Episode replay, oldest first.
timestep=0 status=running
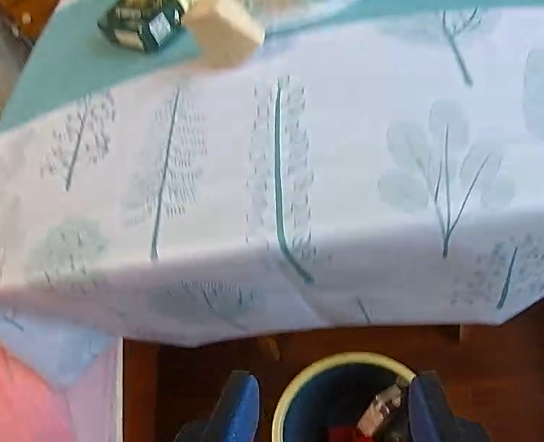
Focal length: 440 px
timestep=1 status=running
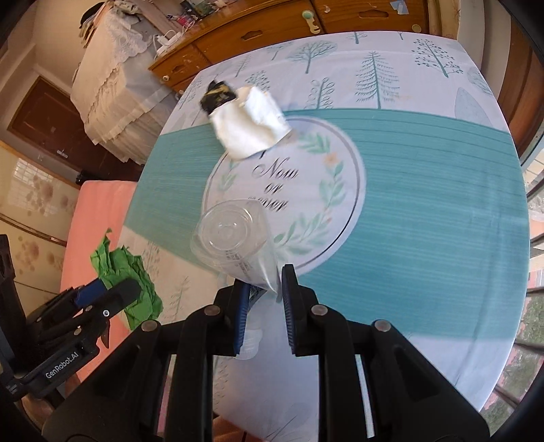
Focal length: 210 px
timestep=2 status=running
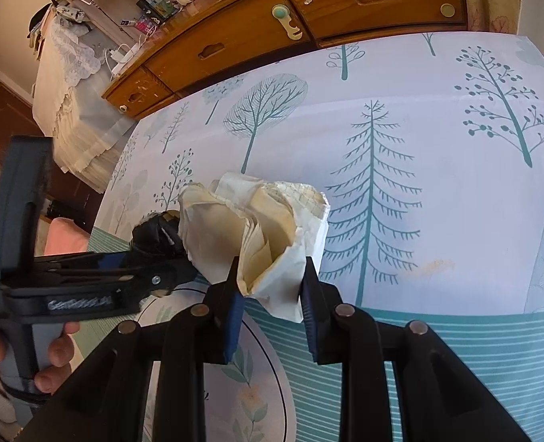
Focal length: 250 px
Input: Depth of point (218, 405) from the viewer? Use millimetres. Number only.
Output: 142
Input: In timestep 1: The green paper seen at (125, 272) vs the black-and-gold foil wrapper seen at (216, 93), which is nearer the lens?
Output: green paper
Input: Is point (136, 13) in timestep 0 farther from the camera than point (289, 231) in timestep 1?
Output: Yes.
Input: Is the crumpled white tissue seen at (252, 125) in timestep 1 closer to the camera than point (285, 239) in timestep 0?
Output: Yes.
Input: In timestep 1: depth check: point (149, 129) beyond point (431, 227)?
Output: Yes.
